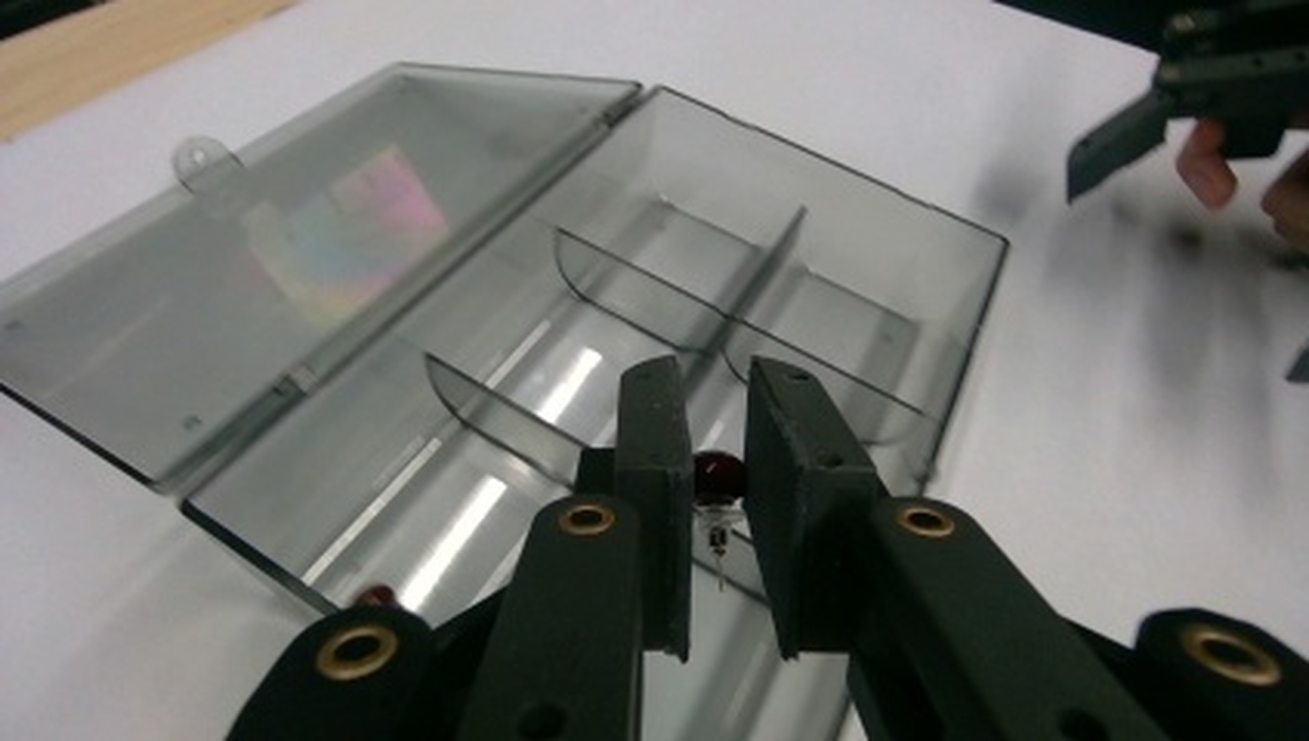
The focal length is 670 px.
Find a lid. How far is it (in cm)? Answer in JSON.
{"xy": [180, 325], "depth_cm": 19.8}
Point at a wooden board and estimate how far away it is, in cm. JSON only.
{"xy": [84, 54], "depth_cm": 30.1}
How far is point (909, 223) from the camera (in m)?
0.212
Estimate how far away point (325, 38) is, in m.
0.294
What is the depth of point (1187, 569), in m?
0.193
